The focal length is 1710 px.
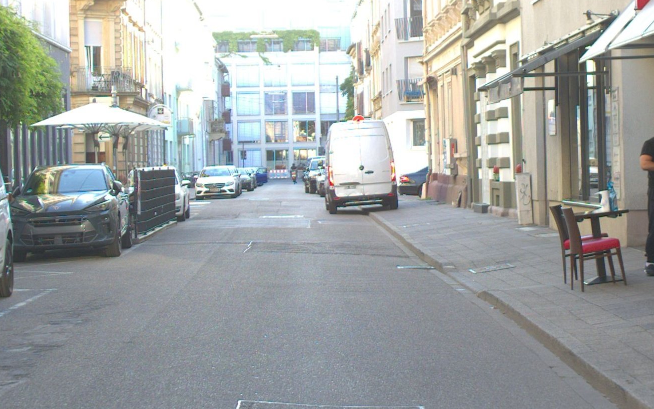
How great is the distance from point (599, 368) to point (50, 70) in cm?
2368

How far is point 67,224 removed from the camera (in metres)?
27.9

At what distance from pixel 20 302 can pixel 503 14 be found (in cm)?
1899

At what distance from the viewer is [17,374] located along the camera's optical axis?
12485 millimetres

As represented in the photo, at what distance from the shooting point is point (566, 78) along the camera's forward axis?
1163 inches

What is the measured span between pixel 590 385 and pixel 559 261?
37.1ft

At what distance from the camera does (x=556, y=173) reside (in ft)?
103

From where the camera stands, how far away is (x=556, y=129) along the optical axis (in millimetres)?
31536

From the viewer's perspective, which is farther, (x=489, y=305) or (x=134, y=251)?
(x=134, y=251)

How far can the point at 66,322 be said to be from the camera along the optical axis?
16.3 metres

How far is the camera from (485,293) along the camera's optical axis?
20016mm

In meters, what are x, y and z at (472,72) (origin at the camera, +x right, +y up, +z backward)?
(4.03, 3.62, -47.18)

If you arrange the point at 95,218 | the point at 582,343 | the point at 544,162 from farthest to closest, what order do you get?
the point at 544,162 > the point at 95,218 > the point at 582,343

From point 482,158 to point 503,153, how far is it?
4.95 meters

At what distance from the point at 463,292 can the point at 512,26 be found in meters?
17.0

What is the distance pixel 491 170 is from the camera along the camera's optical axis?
4358cm

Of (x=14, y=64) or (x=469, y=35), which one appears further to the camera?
(x=469, y=35)

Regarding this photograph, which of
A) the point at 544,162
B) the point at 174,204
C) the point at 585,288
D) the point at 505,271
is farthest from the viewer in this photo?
the point at 174,204

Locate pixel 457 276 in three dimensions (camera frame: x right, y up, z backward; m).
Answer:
(1.80, -0.98, -23.50)

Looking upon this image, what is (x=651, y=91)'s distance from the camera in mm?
22993

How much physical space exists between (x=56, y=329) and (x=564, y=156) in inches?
623

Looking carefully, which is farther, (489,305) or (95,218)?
(95,218)

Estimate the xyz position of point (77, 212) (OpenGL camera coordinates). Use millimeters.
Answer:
(-4036, -122, -27657)
